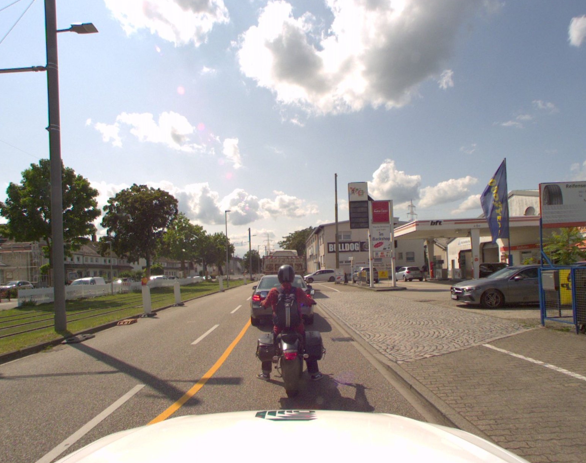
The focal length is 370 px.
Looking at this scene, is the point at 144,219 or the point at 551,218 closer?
the point at 551,218

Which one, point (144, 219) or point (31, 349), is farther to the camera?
point (144, 219)

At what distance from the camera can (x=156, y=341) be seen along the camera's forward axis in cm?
827

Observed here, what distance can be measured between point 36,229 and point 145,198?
1781 cm

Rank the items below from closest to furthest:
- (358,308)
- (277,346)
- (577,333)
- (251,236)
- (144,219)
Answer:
(277,346)
(577,333)
(358,308)
(144,219)
(251,236)

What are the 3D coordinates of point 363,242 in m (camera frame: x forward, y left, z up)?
(50.00, -9.44, -1.67)

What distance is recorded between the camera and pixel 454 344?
6820mm

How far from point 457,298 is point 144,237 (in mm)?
34767

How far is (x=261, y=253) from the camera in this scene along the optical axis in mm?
21791

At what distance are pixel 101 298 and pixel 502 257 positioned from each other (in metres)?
37.7

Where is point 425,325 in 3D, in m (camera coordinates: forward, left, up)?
(9.03, -3.26, -2.34)

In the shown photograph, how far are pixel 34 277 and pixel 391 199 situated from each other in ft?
155

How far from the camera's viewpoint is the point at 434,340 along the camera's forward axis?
7326 millimetres

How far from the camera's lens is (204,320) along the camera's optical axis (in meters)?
11.8

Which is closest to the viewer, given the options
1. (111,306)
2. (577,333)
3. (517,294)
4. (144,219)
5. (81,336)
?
(577,333)

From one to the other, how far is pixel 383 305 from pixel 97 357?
34.1ft

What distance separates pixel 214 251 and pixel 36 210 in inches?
1999

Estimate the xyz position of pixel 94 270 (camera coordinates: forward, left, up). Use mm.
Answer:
(63066, 35183, -6891)

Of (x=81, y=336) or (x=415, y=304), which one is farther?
(x=415, y=304)

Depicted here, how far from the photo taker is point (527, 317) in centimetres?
967

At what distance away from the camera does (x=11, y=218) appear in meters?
22.6

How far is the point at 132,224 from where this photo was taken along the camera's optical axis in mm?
38073

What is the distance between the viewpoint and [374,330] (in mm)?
8892
